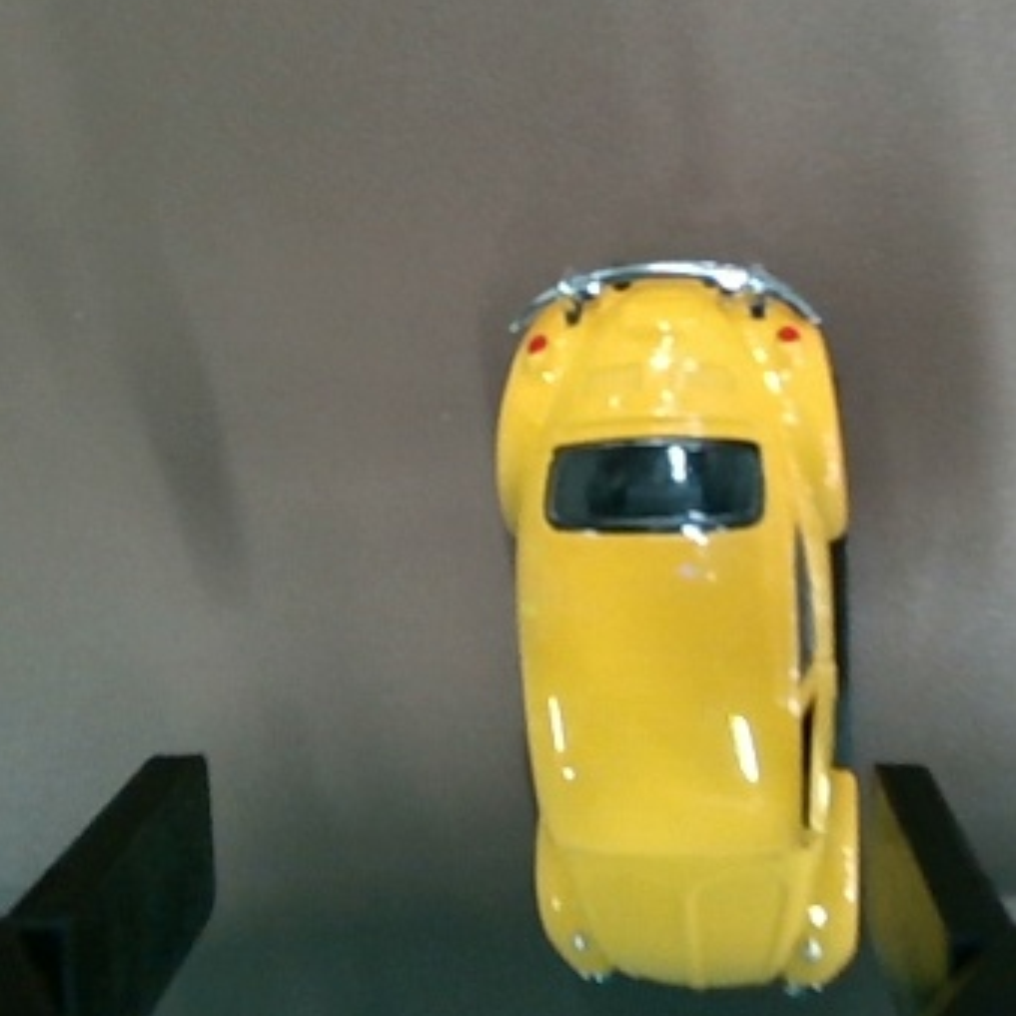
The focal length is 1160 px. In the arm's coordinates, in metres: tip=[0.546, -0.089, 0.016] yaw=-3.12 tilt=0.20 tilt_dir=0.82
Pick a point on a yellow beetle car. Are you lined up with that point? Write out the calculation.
Yellow beetle car: at (669, 472)
Going straight down, the gripper lands at: (551, 792)
Error right in the image ≈ 0.018 m
Error up in the image ≈ 0.054 m
Image right, in the arm's axes = (cos(yaw), sin(yaw)) = (cos(-3.12), sin(-3.12)) = (-1.000, -0.022)
Image up, in the arm's axes = (-sin(yaw), cos(yaw)) = (0.022, -1.000)
Move = error right × image right + error up × image up = 0.018 × (-1.000, -0.022) + 0.054 × (0.022, -1.000) = (-0.017, -0.054) m
Target = tip + move = (0.546, -0.089) + (-0.017, -0.054) = (0.529, -0.143) m
Distance to move = √((-0.017)² + (-0.054)²) = 0.057 m
Lined up (within 0.02 m)? 0.057 ≥ 0.02, so no
